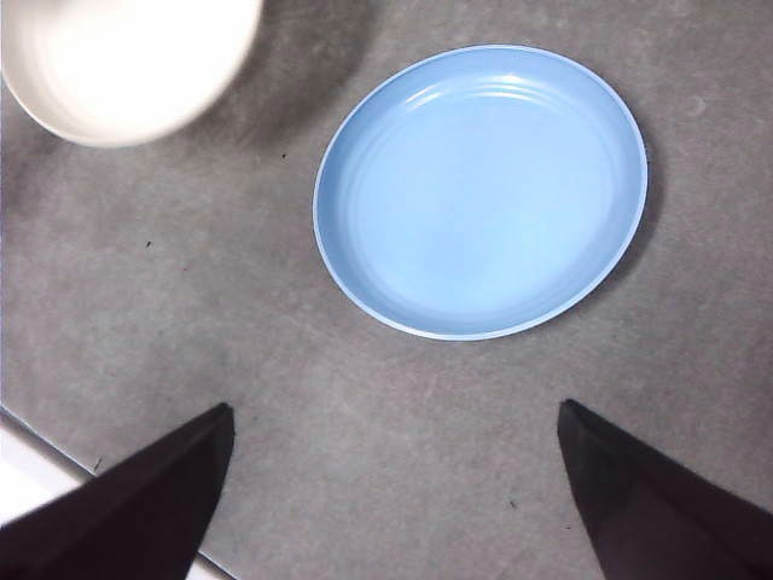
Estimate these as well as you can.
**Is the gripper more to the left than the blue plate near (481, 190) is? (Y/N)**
Y.

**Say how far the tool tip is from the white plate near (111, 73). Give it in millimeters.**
398 millimeters.

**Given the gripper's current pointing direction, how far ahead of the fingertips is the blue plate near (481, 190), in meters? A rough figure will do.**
0.24 meters.

